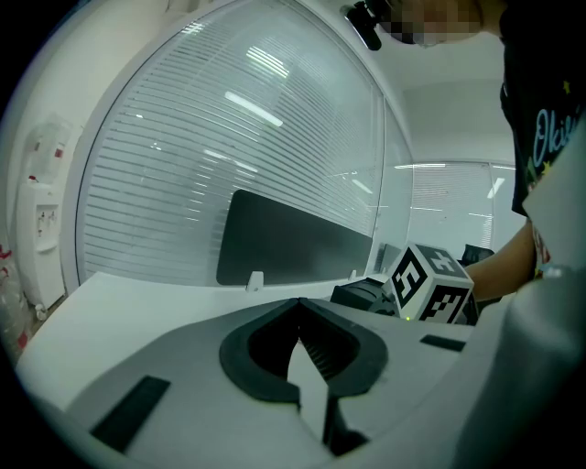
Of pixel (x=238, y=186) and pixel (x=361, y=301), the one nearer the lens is pixel (x=361, y=301).
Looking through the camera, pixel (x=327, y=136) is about 497 mm away.
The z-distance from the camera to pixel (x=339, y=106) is 518 mm.
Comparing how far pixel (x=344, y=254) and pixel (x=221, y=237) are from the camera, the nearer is pixel (x=221, y=237).
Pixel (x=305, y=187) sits 466 mm from the camera.
